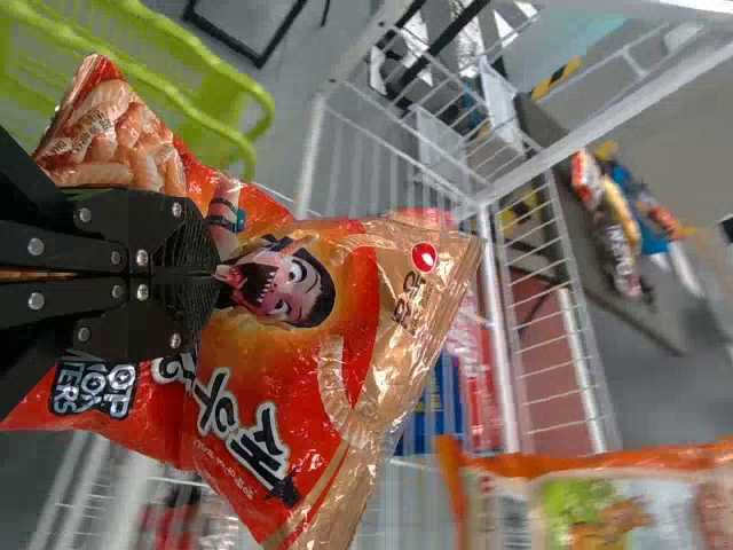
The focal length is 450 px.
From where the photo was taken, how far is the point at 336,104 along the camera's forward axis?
7.155 ft

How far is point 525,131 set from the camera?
141.8 cm

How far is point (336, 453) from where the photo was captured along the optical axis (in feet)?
0.545

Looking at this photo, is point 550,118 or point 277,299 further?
point 550,118

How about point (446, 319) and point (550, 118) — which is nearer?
point (446, 319)

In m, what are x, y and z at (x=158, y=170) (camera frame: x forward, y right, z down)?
(0.199, -0.094, -0.045)

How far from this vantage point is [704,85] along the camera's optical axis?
1601mm

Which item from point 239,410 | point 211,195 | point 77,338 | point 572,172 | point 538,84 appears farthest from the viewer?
point 538,84

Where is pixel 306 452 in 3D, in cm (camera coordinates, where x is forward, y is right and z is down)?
(16.3, -2.4, 6.5)

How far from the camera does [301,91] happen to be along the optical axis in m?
2.022

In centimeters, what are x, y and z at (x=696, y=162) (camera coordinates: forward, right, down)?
(183.8, 133.7, -45.5)

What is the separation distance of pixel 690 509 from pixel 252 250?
28.4cm

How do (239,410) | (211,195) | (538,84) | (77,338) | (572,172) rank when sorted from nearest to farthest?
1. (77,338)
2. (239,410)
3. (211,195)
4. (572,172)
5. (538,84)

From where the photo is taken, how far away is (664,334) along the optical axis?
54.68 inches

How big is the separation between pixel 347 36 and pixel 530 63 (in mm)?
1013

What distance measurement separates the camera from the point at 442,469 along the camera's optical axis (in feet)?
1.118

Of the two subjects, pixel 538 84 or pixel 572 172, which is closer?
pixel 572 172

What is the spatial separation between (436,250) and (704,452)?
0.748 feet

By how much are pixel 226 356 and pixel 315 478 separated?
0.059 meters

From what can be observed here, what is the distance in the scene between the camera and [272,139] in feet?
5.887

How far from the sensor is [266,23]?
78.24 inches

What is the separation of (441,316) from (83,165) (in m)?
0.162

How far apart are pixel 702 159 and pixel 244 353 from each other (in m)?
2.217
